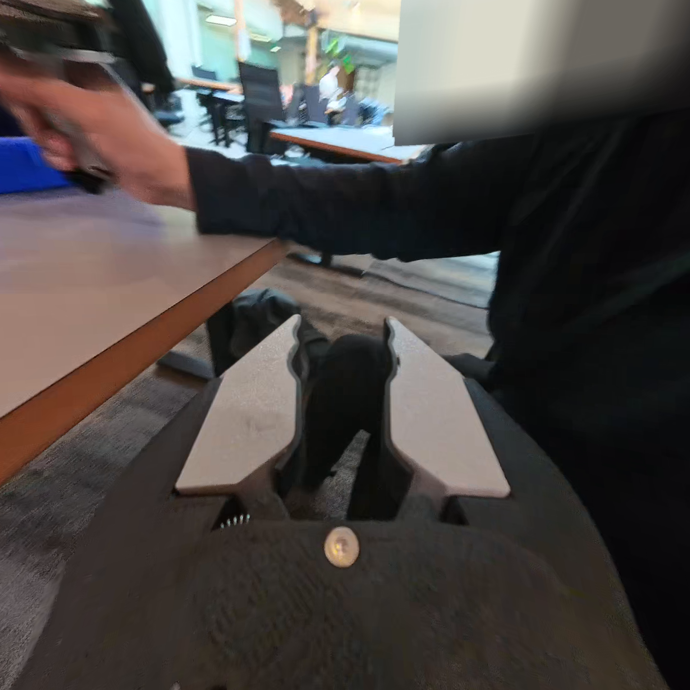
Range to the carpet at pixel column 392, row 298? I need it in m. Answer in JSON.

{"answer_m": 1.873}

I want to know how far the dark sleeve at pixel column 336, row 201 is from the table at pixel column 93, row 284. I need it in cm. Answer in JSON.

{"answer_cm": 22.0}

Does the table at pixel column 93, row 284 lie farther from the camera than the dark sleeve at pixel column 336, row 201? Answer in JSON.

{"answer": false}

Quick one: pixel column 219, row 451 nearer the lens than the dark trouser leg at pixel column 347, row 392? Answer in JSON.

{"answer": true}

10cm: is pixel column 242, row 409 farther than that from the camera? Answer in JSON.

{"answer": false}

